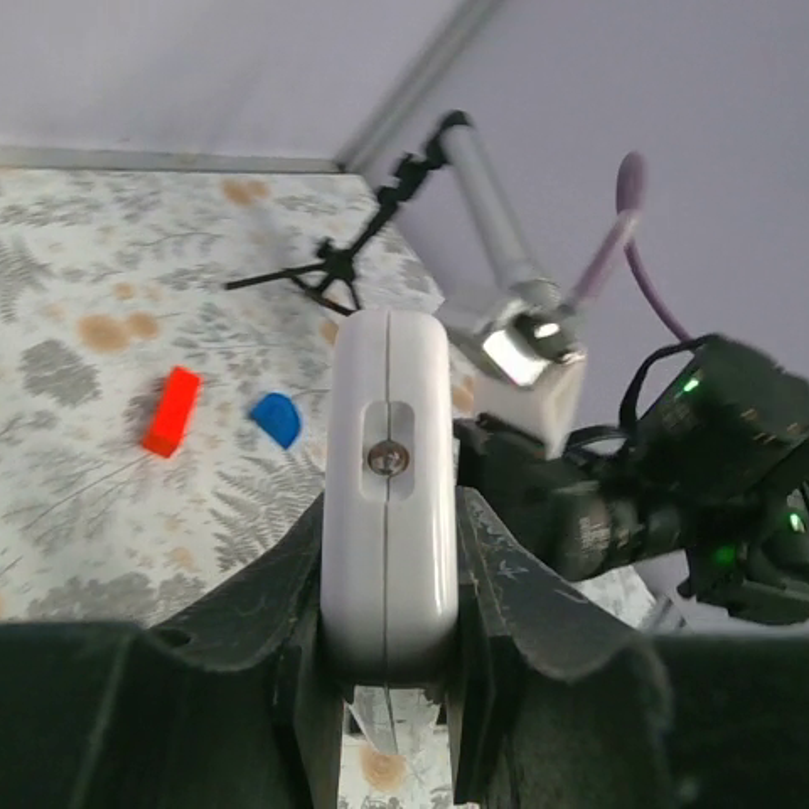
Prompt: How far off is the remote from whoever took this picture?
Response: 97 mm

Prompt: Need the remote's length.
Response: 52 mm

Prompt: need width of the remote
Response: 17 mm

